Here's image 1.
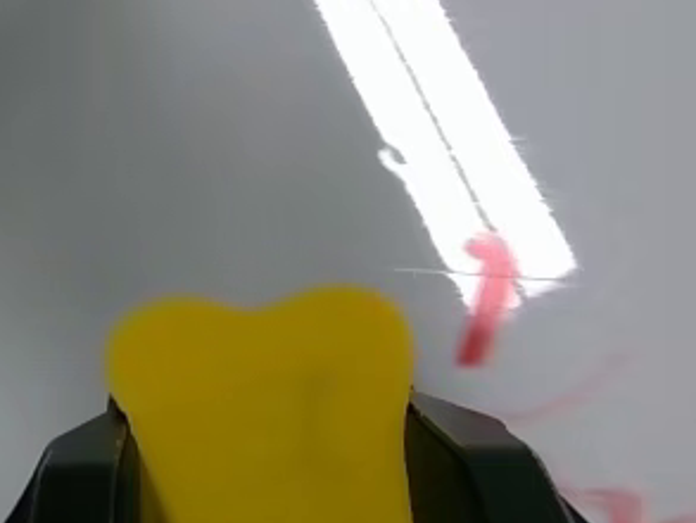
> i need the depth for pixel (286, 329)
9.7cm
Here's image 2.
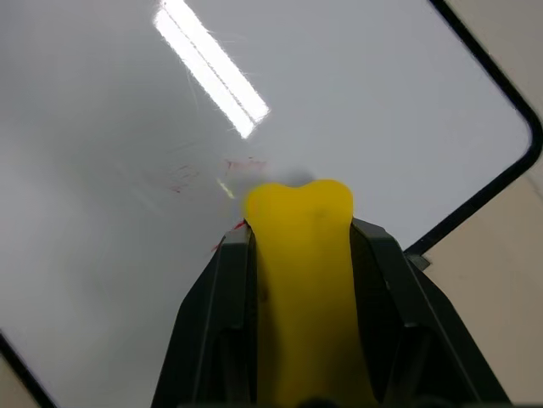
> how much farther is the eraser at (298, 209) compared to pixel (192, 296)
2.6cm
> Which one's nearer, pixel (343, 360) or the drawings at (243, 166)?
pixel (343, 360)
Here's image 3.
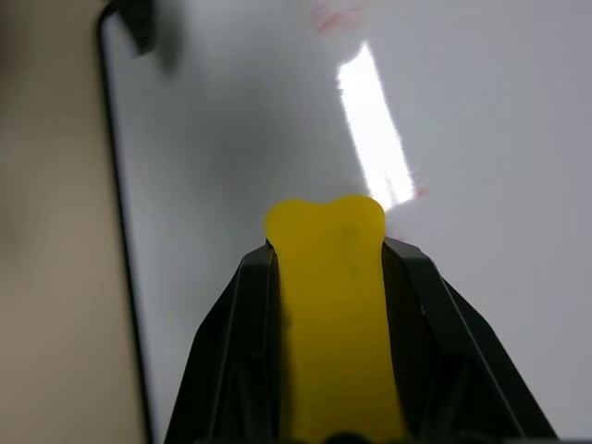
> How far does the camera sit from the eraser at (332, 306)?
8.4cm
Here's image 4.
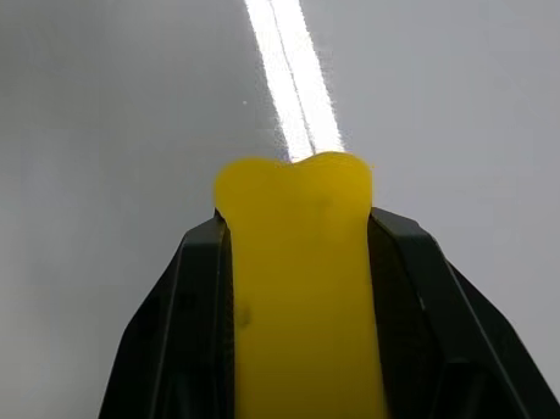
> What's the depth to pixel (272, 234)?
8.9cm
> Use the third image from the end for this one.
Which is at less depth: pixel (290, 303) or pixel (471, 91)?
pixel (290, 303)
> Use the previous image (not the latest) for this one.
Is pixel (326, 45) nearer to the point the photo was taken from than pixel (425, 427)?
no
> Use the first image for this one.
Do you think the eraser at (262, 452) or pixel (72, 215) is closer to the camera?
the eraser at (262, 452)
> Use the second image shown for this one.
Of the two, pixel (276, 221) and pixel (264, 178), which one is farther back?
pixel (264, 178)
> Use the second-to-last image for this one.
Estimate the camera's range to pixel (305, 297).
8.5cm
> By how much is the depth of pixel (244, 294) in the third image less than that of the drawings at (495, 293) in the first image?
5.4cm
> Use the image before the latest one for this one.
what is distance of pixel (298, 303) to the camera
8.4cm
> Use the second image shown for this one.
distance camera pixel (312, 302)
8.6cm
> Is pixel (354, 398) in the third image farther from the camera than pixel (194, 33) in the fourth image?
no
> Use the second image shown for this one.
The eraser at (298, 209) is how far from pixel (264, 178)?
2.4cm
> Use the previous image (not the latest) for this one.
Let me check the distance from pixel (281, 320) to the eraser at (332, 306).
1.2cm
